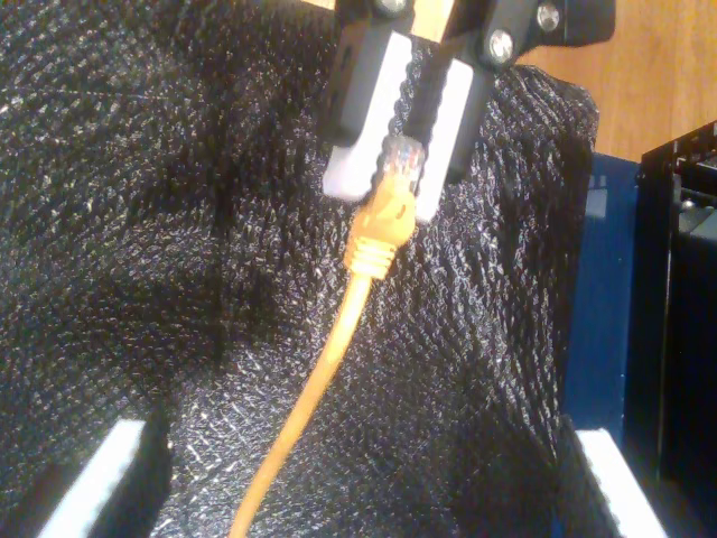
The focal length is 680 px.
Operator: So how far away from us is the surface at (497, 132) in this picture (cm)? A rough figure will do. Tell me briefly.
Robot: Somewhere near 53 centimeters.
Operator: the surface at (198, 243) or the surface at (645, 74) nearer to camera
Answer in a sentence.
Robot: Pretty sure it's the surface at (198, 243).
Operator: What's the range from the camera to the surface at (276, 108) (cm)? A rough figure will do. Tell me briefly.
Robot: Maybe 47 centimeters.
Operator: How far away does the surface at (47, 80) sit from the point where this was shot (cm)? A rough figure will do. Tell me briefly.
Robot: Around 43 centimeters.
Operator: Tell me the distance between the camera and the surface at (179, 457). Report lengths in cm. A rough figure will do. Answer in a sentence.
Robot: The camera is 43 centimeters from the surface at (179, 457).
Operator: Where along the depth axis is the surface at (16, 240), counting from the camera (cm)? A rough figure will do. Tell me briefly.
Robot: 41 centimeters.
